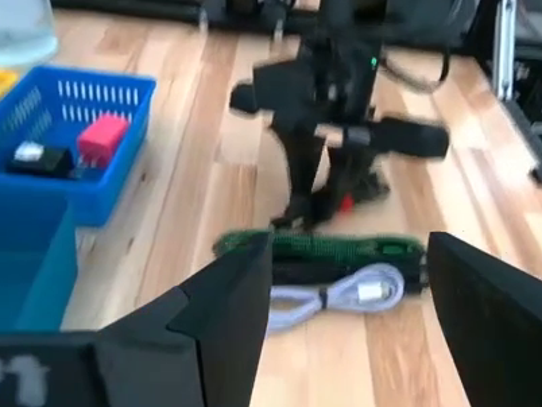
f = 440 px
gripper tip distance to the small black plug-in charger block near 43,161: 32.8 centimetres
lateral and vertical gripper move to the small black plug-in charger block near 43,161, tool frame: 22.7 centimetres left, 5.1 centimetres down
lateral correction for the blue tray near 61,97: Left
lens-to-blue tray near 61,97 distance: 41.5 centimetres
